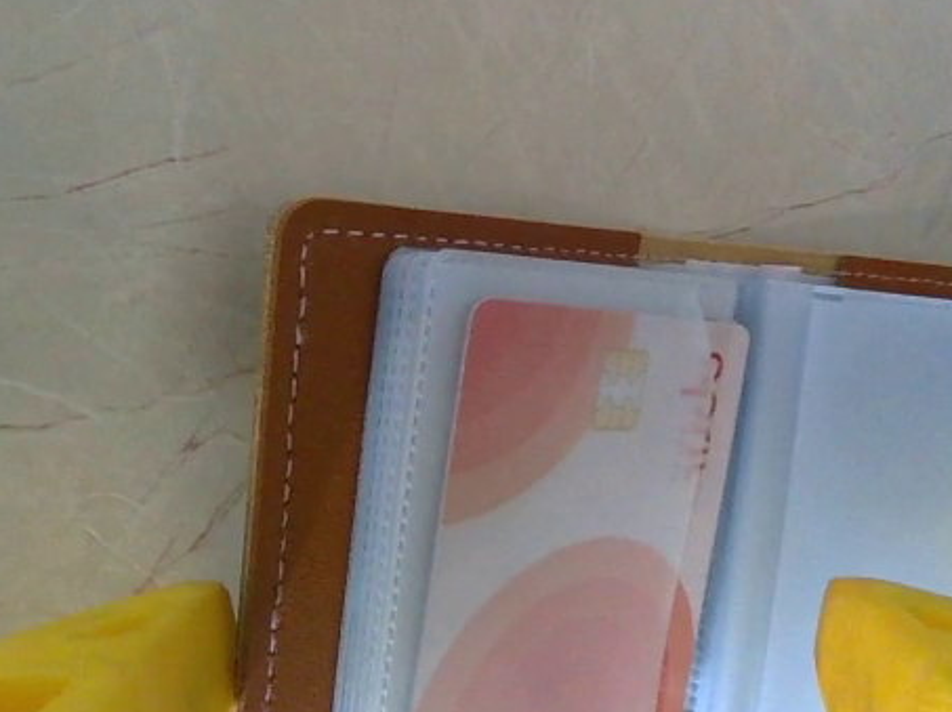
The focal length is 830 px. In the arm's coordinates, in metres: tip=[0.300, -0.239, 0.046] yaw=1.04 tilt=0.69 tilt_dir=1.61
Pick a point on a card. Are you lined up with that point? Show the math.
Card: pixel (589, 448)
Where the gripper would land if it went straight down: (457, 579)
Offset right in the image ≈ 0.021 m
Offset up in the image ≈ 0.014 m
Image right, in the arm's axes = (cos(yaw), sin(yaw)) = (cos(1.04), sin(1.04)) = (0.506, 0.862)
Image up, in the arm's axes = (-sin(yaw), cos(yaw)) = (-0.862, 0.506)
Move = offset right * image right + offset up * image up = 0.021 * (0.506, 0.862) + 0.014 * (-0.862, 0.506) = (-0.001, 0.025) m
New position = tip + move = (0.300, -0.239) + (-0.001, 0.025) = (0.299, -0.214) m
Distance to move = sqrt((-0.001)^2 + 0.025^2) = 0.025 m
Lined up (within 0.02 m)? 0.025 >= 0.02, so no
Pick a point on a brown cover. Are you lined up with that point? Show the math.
Brown cover: pixel (333, 246)
Where the gripper would land if it went straight down: (457, 579)
Offset right in the image ≈ -0.014 m
Offset up in the image ≈ 0.043 m
Image right, in the arm's axes = (cos(yaw), sin(yaw)) = (cos(1.04), sin(1.04)) = (0.506, 0.862)
Image up, in the arm's axes = (-sin(yaw), cos(yaw)) = (-0.862, 0.506)
Move = offset right * image right + offset up * image up = -0.014 * (0.506, 0.862) + 0.043 * (-0.862, 0.506) = (-0.044, 0.010) m
New position = tip + move = (0.300, -0.239) + (-0.044, 0.010) = (0.256, -0.229) m
Distance to move = sqrt((-0.044)^2 + 0.010^2) = 0.045 m
Lined up (within 0.02 m)? 0.045 >= 0.02, so no
